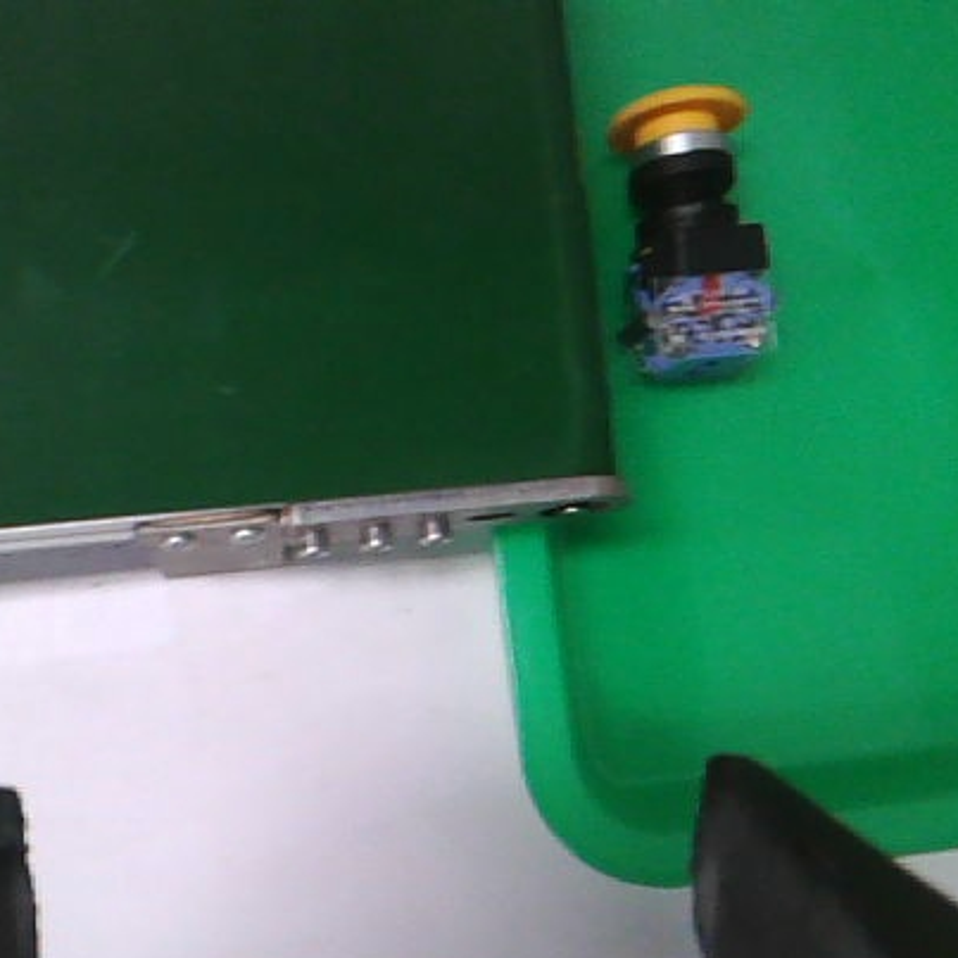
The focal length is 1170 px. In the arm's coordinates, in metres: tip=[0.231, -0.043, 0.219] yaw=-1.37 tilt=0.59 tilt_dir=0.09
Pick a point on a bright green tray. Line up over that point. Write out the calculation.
Bright green tray: pixel (852, 583)
Spot straight below the gripper: (321, 831)
Offset right in the picture ≈ 0.153 m
Offset up in the picture ≈ 0.067 m
Picture right, in the arm's axes = (cos(yaw), sin(yaw)) = (cos(-1.37), sin(-1.37)) = (0.199, -0.980)
Picture up, in the arm's axes = (-sin(yaw), cos(yaw)) = (0.980, 0.199)
Move = offset right · picture right + offset up · picture up = 0.153 · (0.199, -0.980) + 0.067 · (0.980, 0.199) = (0.096, -0.137) m
New position = tip + move = (0.231, -0.043) + (0.096, -0.137) = (0.327, -0.180) m
Length of the move = √(0.096² + (-0.137)²) = 0.167 m
Lined up already (within 0.02 m)? 0.167 ≥ 0.02, so no
